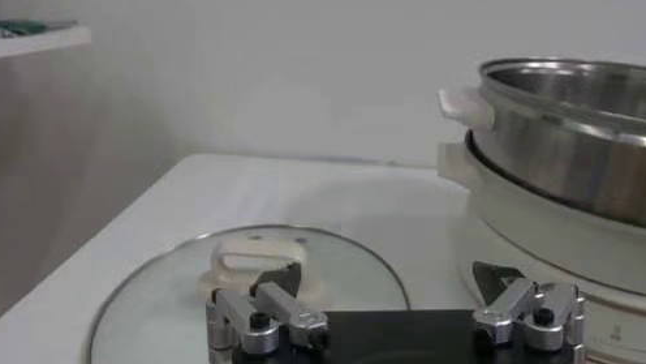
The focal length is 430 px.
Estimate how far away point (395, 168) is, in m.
0.738
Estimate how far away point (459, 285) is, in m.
0.461
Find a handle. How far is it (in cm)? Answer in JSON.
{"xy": [464, 107], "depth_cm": 37.3}
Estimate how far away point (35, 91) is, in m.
0.728
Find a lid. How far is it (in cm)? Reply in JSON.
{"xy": [149, 355], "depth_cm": 35.1}
